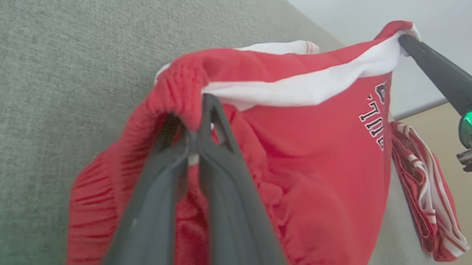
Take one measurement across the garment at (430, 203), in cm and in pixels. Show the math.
True size ≈ 17.1 cm
Edges: (404, 124), (450, 261)
Apparent size = √((450 - 404)² + (261 - 124)²) = 145 px
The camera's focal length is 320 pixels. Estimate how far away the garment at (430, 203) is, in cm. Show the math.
Distance from the camera = focal length · true size / apparent size = 320 · 17.1 / 145 = 37.7 cm
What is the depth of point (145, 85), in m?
0.167
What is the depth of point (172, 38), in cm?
20.1
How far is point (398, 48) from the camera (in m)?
0.292
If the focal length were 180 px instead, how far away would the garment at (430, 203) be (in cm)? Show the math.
Distance from the camera = focal length · true size / apparent size = 180 · 17.1 / 145 = 21.2 cm
